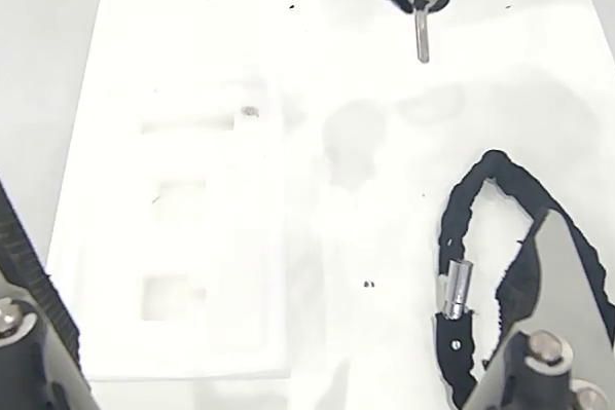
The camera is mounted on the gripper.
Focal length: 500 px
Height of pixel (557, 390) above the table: 0.35 m
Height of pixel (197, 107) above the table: 0.03 m
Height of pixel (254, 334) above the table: 0.03 m
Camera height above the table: 0.44 m
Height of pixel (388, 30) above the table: 0.00 m
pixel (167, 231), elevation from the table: 0.03 m
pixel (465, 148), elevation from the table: 0.00 m
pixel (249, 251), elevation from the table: 0.03 m
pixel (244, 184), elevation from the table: 0.03 m
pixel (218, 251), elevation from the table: 0.03 m
